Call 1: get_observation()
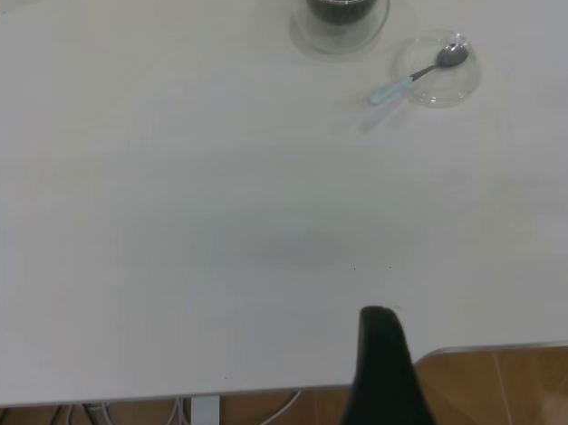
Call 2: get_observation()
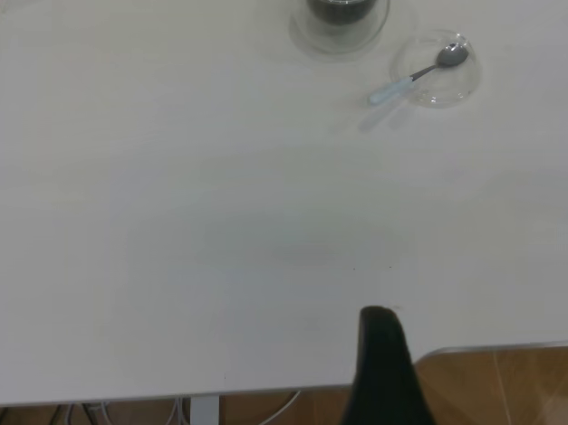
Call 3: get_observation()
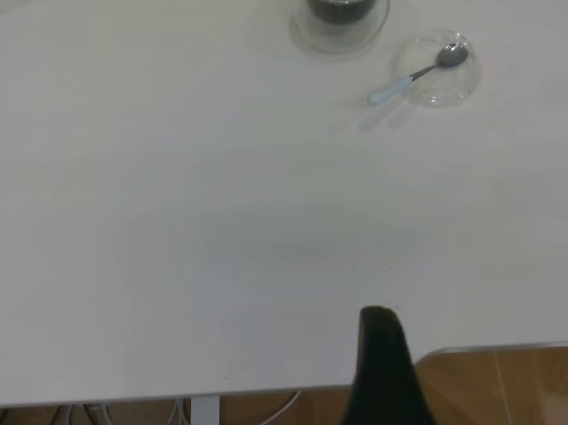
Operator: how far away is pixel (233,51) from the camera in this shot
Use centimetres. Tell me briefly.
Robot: About 59.7 cm.
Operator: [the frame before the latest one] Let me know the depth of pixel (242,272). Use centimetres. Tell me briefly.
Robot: Roughly 48.6 cm.
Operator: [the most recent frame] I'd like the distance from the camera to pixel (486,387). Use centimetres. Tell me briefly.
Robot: Its depth is about 126.2 cm.
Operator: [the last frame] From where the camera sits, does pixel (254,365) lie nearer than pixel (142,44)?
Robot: Yes.
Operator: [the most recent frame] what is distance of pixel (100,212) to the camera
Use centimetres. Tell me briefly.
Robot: The camera is 51.5 cm from pixel (100,212).
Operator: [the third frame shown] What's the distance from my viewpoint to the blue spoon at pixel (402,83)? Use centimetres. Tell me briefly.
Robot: Somewhere near 56.8 cm.
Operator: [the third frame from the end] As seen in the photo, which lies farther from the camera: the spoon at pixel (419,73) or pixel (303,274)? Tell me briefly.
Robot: My answer is the spoon at pixel (419,73).
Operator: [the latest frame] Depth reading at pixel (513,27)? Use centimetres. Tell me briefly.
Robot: Looks like 59.9 cm.
